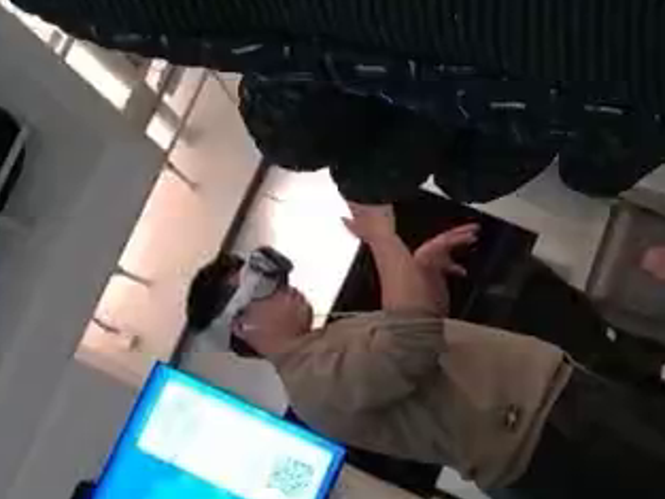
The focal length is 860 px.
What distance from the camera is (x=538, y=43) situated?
7.4 cm

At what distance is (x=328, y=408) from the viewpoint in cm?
138.1

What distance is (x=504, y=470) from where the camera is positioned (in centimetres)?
130.5

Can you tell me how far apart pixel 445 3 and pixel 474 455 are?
4.326 ft

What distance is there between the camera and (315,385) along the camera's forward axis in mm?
1388

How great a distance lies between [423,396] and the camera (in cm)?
135.6

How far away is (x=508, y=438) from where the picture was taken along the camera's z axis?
130.3 centimetres

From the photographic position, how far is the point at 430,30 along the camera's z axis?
77 mm

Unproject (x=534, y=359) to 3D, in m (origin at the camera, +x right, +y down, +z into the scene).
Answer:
(0.328, 0.180, 1.367)

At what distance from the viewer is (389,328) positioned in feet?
4.275

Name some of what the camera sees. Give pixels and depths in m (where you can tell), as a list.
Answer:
- blue screen [194, 495]
- person [423, 381]: 1.332 m

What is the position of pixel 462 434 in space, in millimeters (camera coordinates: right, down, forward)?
(205, 292, 1331)
